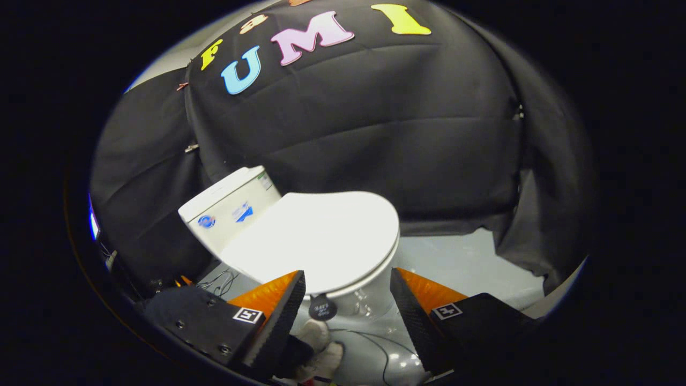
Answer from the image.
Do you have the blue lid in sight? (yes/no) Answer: No
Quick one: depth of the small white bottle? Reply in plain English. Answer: I can't spot any small white bottle.
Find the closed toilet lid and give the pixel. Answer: (x=321, y=236)
